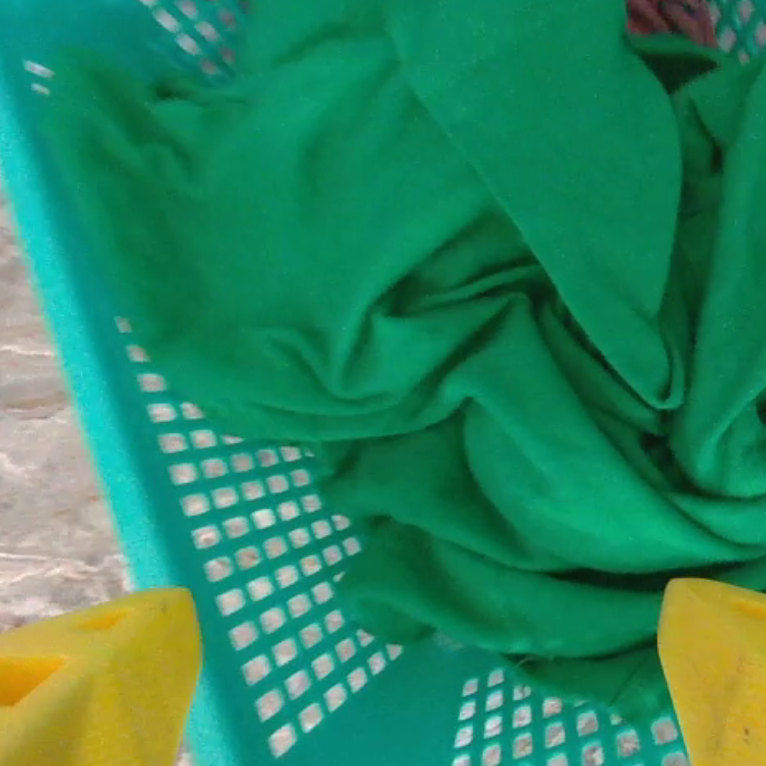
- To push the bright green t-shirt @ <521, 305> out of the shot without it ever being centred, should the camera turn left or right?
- left
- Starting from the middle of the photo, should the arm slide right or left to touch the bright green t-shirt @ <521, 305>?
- right
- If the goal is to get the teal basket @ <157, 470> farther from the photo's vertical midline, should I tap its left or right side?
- right
